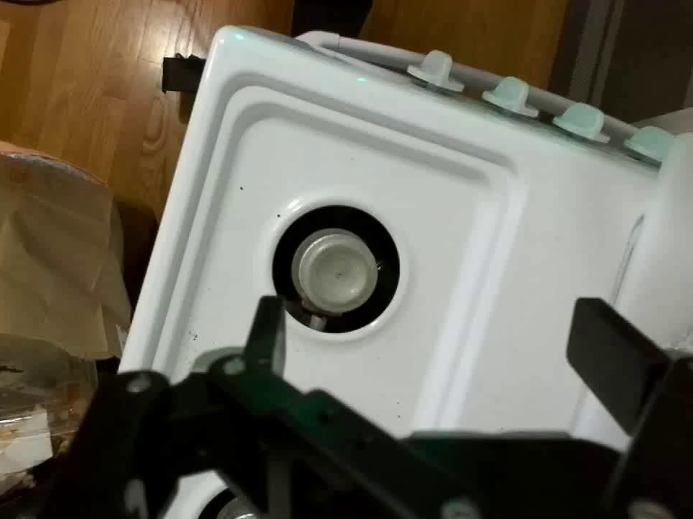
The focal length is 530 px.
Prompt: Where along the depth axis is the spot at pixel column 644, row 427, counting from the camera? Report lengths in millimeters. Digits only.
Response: 91

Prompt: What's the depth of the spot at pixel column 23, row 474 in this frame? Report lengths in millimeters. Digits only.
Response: 534

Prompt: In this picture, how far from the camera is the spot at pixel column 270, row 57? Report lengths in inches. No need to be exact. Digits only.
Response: 15

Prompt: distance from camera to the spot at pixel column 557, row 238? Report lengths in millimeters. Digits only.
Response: 424

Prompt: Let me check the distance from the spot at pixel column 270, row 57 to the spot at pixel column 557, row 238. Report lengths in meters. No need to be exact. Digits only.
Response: 0.26

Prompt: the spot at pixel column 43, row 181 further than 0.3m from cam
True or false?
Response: True

